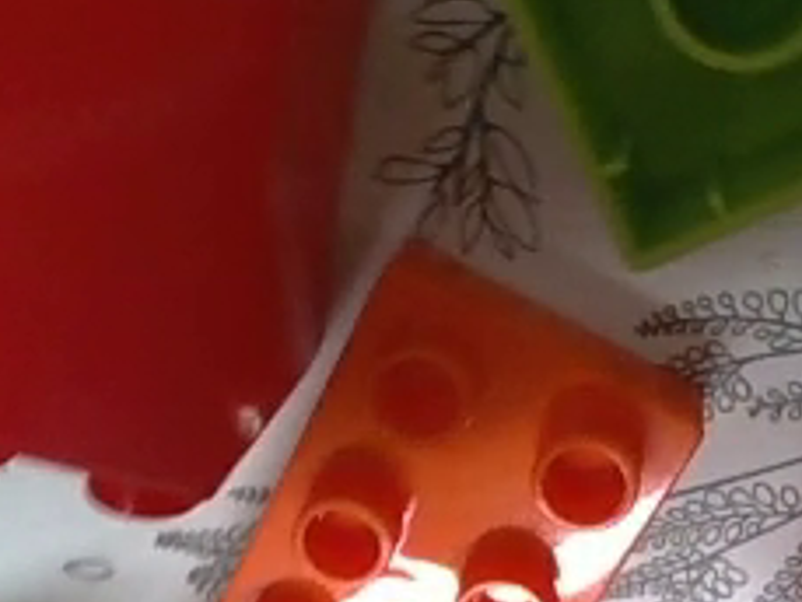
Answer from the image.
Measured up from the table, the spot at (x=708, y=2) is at 1.5 centimeters.
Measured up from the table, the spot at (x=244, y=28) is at 3.2 centimeters.
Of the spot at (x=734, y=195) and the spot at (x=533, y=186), the spot at (x=734, y=195) is higher.
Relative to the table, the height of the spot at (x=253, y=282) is 2.9 centimeters.
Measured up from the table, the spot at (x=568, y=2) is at 1.5 centimeters.
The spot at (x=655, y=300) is 0.0 centimeters above the table.
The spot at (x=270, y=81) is 3.0 centimeters above the table.
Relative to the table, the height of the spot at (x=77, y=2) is 3.2 centimeters.
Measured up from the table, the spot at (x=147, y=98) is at 3.2 centimeters.
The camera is 12.1 centimeters above the table.
